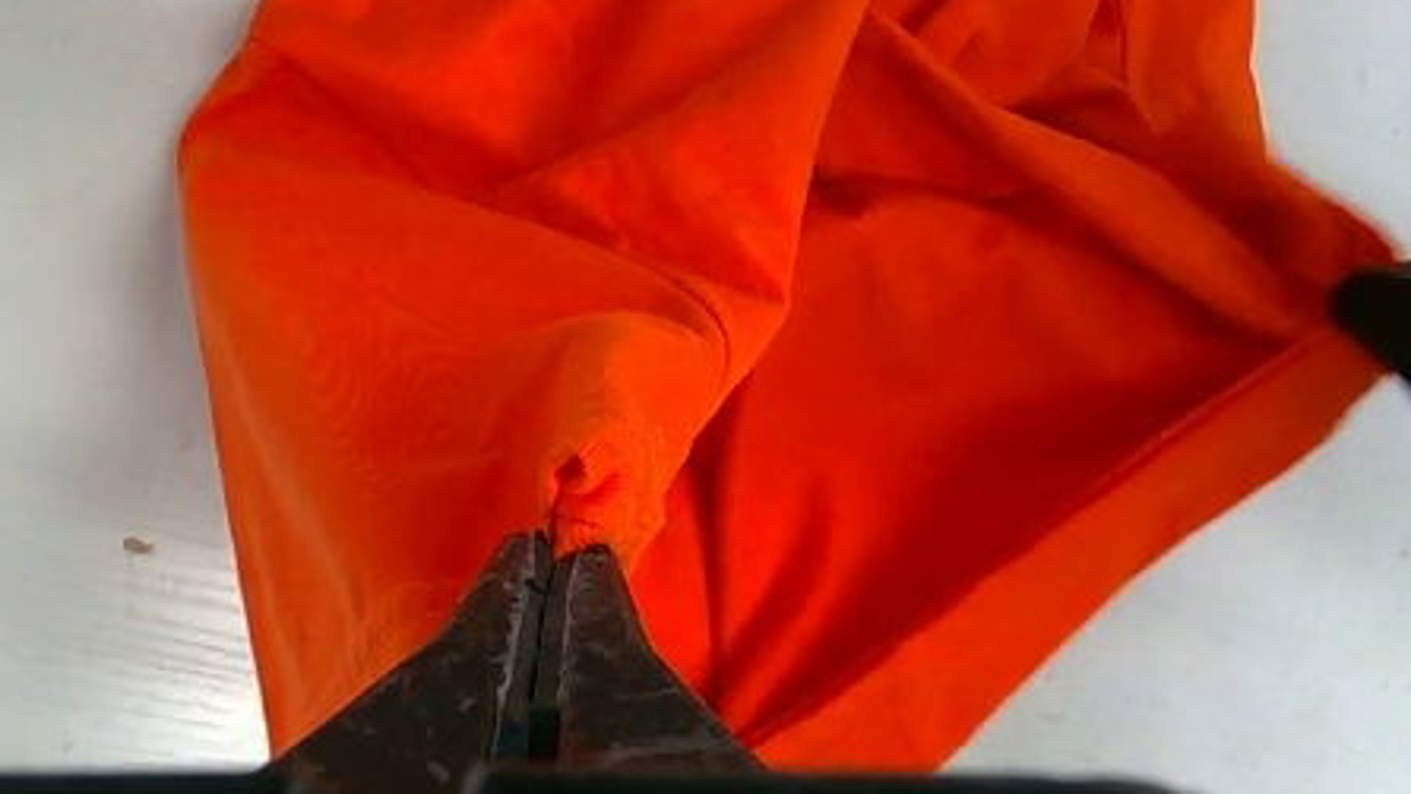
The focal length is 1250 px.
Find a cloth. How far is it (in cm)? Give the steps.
Location: (836, 267)
Edges: (195, 277), (1331, 293)
Size in the image = √((1331 - 195)² + (293 - 277)²) = 1136 px
Real size ≈ 28.3 cm
Depth = focal length · real size / size in the image = 1250 · 28.3 / 1136 = 31.1 cm
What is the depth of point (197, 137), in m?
0.293
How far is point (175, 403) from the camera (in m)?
0.314
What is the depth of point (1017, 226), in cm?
33.5
